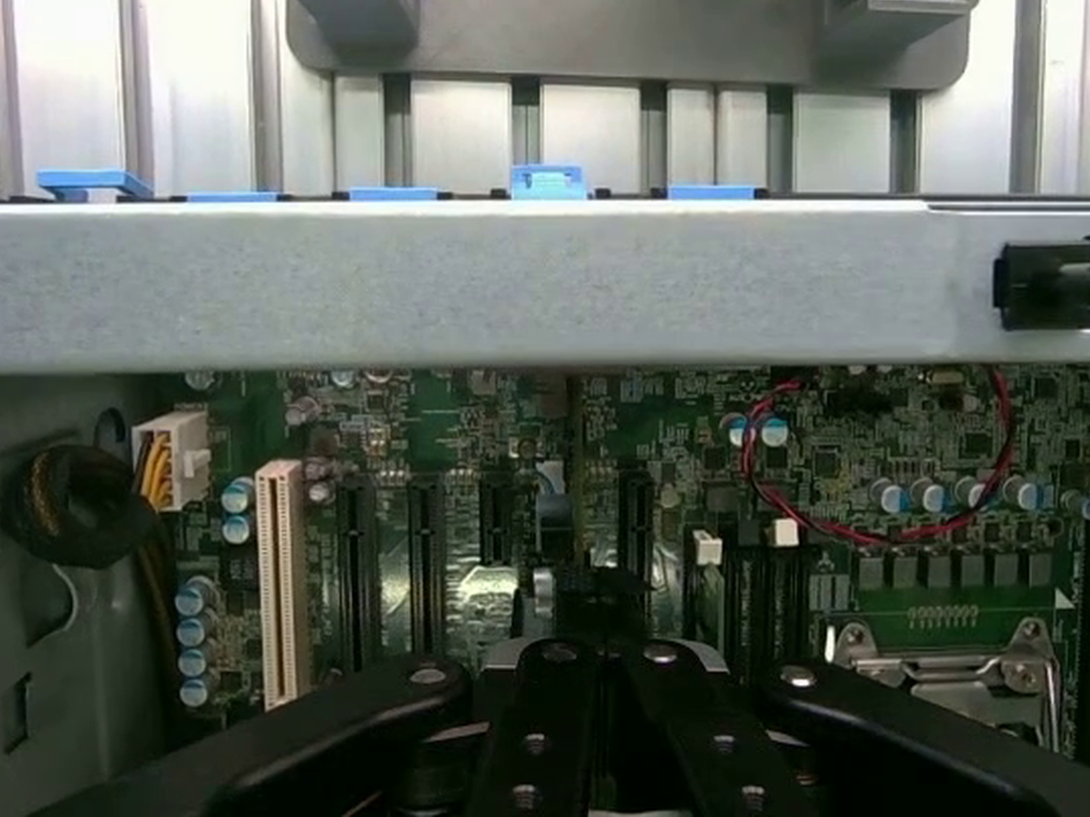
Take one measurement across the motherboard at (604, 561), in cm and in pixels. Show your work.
Actual size ≈ 27.4 cm
Edges: (178, 564), (1084, 558)
Apparent size = sqrt((1084 - 178)^2 + (564 - 558)^2) = 906 px
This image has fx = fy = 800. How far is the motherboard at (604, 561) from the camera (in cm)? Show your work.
Distance from the camera = focal length * actual size / apparent size = 800 * 27.4 / 906 = 24.2 cm
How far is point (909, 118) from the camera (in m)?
0.253
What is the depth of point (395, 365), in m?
0.081
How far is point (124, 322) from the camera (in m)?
0.079
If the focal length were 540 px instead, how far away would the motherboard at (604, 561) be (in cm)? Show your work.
Distance from the camera = focal length * actual size / apparent size = 540 * 27.4 / 906 = 16.3 cm
